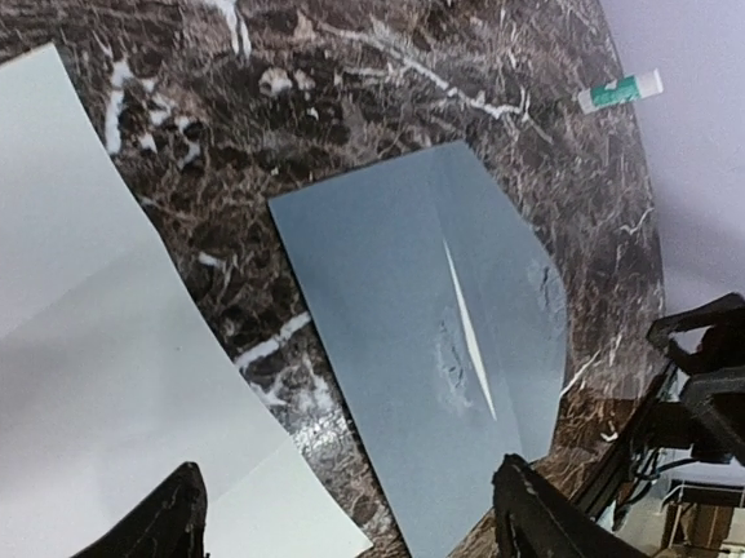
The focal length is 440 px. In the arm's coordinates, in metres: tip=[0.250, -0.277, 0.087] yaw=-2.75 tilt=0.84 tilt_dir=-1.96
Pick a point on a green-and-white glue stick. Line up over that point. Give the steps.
Green-and-white glue stick: pixel (634, 87)
Spot straight below the gripper: (225, 421)
Offset right in the image ~ 0.352 m
Offset up in the image ~ 0.235 m
Image right, in the arm's axes = (cos(yaw), sin(yaw)) = (cos(-2.75), sin(-2.75)) = (-0.924, -0.382)
Image up, in the arm's axes = (-sin(yaw), cos(yaw)) = (0.382, -0.924)
Move = offset right * image right + offset up * image up = 0.352 * (-0.924, -0.382) + 0.235 * (0.382, -0.924) = (-0.235, -0.352) m
Goal = tip + move = (0.250, -0.277) + (-0.235, -0.352) = (0.015, -0.629) m
Distance to move = sqrt((-0.235)**2 + (-0.352)**2) = 0.423 m
Lined up before moving (within 0.02 m)? 0.423 >= 0.02, so no
